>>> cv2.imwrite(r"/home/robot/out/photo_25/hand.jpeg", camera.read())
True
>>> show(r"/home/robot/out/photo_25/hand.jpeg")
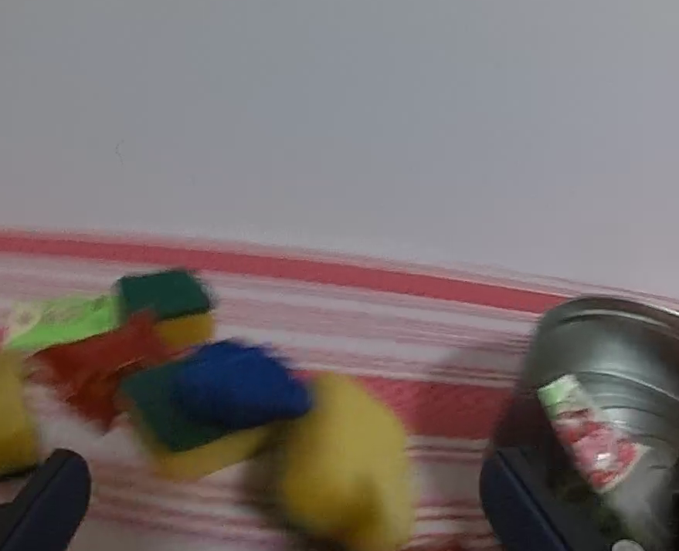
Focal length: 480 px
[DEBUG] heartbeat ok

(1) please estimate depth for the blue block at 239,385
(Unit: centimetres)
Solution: 16.8 centimeters
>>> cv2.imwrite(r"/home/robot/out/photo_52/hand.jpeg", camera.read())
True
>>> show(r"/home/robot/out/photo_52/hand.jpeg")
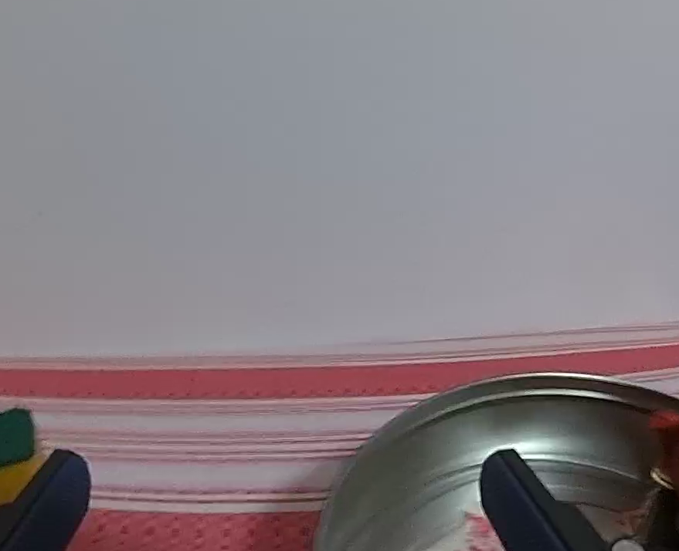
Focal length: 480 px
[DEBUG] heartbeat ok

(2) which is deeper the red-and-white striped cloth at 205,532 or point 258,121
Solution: point 258,121
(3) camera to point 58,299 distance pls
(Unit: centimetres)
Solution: 36.8 centimeters
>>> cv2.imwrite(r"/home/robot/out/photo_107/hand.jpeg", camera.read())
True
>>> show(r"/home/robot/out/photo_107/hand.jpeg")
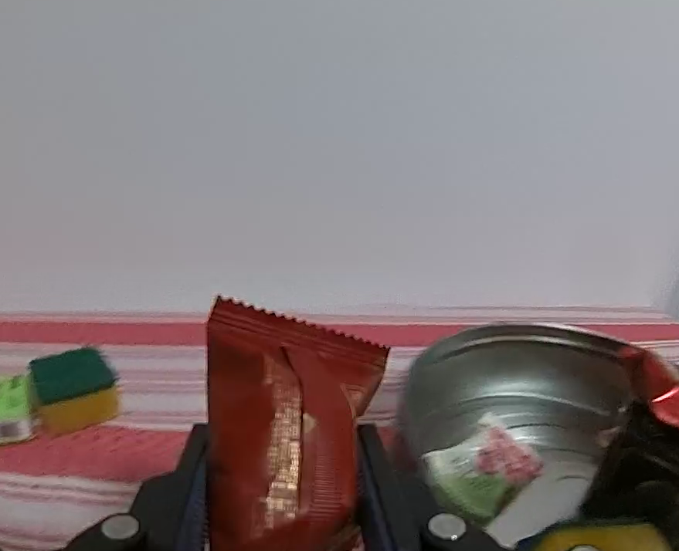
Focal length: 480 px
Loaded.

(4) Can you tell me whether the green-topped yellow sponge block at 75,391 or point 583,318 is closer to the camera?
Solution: the green-topped yellow sponge block at 75,391
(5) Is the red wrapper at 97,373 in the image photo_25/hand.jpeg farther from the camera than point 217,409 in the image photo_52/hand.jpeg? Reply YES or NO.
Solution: NO
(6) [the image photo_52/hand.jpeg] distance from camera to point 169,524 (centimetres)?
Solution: 21.5 centimeters
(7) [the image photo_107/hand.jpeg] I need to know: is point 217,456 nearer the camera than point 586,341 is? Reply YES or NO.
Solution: YES
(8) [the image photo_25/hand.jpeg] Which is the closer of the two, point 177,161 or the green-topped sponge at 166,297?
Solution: the green-topped sponge at 166,297
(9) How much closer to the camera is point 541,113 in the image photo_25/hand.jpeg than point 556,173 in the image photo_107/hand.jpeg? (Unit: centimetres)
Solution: 10.1 centimeters
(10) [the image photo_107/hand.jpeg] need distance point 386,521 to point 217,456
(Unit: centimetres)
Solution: 4.1 centimeters
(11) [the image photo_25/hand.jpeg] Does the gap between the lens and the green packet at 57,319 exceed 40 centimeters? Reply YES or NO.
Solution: NO
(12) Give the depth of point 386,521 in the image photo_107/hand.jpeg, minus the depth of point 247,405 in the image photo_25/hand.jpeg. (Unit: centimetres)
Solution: -8.2 centimeters
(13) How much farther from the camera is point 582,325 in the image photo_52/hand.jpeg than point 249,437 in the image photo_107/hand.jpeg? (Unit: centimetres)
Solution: 41.1 centimeters
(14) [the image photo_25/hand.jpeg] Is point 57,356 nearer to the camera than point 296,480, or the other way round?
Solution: point 296,480
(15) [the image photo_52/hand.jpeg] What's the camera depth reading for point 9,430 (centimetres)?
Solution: 22.0 centimeters
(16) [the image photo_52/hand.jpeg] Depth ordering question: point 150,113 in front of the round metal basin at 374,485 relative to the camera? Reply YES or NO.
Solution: NO
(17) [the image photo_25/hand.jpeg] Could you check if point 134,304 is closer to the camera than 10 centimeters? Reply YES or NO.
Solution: NO
